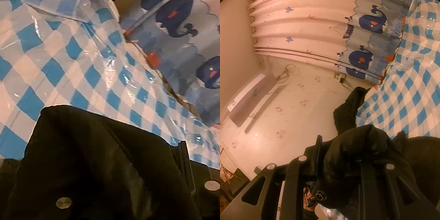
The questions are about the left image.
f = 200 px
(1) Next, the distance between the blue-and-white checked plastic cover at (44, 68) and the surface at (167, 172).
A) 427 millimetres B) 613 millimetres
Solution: A
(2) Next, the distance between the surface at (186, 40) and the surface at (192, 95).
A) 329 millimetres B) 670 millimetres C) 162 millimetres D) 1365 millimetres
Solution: A
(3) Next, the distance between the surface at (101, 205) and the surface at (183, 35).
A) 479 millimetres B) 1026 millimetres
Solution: B
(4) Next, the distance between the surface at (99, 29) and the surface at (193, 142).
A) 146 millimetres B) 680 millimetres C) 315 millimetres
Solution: B
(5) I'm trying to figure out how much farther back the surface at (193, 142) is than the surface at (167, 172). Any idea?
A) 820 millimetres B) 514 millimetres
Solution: A
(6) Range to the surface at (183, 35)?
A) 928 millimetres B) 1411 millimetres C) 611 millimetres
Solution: A
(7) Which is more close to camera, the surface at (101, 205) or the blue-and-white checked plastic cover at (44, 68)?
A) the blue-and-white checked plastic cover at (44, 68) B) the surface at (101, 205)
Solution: B
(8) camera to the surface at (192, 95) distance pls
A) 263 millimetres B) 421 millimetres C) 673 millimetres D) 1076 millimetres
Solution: D
